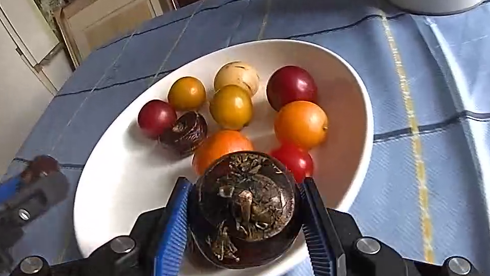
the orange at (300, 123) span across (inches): 1.4
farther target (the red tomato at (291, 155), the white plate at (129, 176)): white plate
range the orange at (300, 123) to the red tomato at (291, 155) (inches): 1.0
